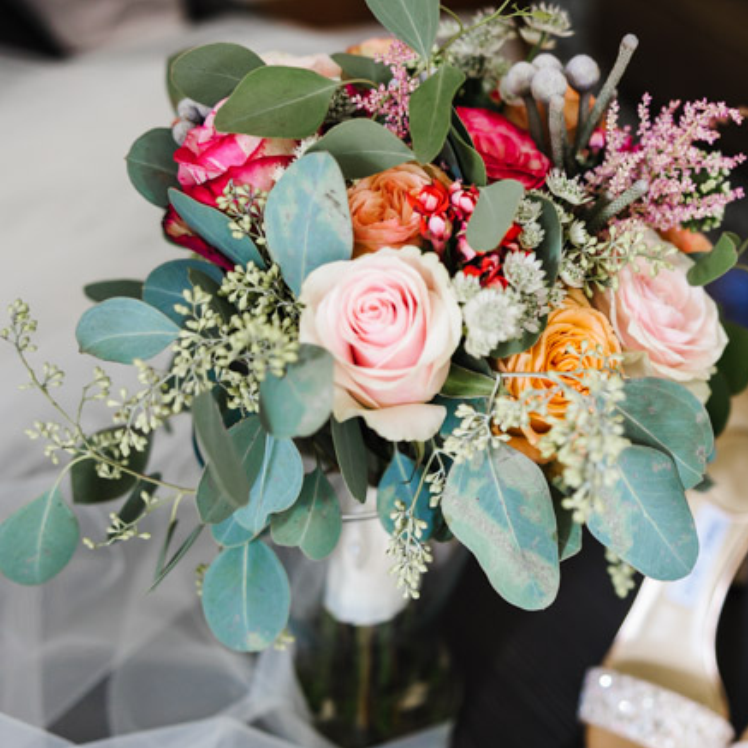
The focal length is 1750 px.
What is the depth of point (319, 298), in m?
0.56
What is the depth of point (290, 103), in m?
0.59
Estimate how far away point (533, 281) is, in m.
0.58
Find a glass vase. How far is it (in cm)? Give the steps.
Position in the image: (372, 639)
Endpoints: (344, 492), (382, 742)
Size in the image = sqrt((382 - 344)^2 + (742 - 492)^2) = 253 px
Real size: about 10.7 cm
Depth = focal length * real size / size in the image = 1750 * 10.7 / 253 = 74.0 cm
